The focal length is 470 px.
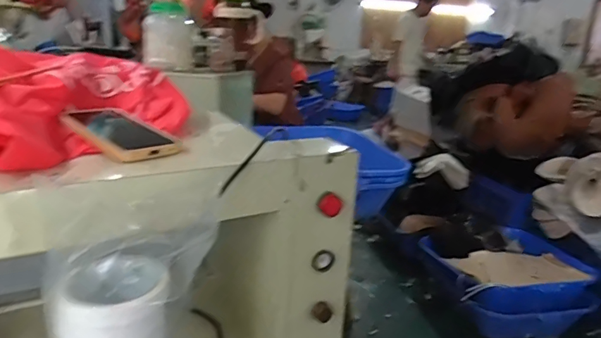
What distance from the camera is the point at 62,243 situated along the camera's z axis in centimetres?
40.9

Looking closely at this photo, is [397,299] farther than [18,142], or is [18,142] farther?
[397,299]

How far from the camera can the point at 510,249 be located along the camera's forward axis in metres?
2.078

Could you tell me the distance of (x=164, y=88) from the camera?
0.694 m

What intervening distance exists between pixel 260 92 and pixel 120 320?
61.19 inches

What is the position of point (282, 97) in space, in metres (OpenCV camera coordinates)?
(-0.074, -0.296, 1.943)

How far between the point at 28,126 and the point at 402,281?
6.246 feet

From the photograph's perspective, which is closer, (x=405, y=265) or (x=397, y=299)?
(x=397, y=299)

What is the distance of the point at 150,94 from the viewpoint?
0.679 meters

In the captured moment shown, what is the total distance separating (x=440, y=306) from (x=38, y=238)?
1822 mm

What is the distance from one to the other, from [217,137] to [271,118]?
4.427 ft

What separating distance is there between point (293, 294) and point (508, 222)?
203.0 centimetres

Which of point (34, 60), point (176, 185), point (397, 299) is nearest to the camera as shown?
point (176, 185)

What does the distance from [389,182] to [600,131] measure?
4.829 ft

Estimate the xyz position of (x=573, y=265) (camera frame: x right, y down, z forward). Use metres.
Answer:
(1.079, 0.381, 1.865)

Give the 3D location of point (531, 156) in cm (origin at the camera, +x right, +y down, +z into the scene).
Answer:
(107.4, -5.7, 219.7)

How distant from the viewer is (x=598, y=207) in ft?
6.014

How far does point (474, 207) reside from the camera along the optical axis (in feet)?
7.581

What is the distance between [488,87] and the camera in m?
2.237

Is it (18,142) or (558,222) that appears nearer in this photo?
(18,142)

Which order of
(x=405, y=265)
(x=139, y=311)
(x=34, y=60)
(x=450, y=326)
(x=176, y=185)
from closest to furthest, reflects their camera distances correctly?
1. (x=139, y=311)
2. (x=176, y=185)
3. (x=34, y=60)
4. (x=450, y=326)
5. (x=405, y=265)

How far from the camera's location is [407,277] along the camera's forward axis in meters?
2.175

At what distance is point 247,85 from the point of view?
5.274 feet
